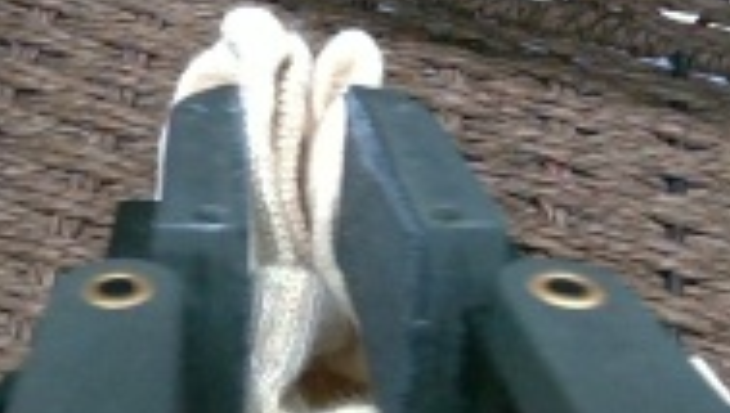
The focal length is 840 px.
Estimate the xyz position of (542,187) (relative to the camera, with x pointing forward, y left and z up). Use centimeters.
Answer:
(19.5, -3.8, 0.5)

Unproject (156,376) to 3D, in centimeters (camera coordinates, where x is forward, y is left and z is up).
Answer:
(6.1, 1.5, -1.2)

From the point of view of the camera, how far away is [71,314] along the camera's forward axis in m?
0.067

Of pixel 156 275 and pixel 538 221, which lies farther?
pixel 538 221

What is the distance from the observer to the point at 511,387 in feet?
0.235

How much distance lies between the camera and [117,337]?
6.5cm

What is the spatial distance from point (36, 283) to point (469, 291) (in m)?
0.123

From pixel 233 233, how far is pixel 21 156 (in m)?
0.125

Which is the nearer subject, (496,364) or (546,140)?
(496,364)

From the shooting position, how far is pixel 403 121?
0.104 metres

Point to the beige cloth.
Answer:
[283, 94]

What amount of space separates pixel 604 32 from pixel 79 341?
173 mm

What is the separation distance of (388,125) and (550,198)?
3.88 inches

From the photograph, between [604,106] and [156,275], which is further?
[604,106]

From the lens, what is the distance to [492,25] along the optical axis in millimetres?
210

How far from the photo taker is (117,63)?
0.195m

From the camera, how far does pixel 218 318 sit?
0.258 feet

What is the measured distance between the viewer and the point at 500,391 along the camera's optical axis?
0.251 ft
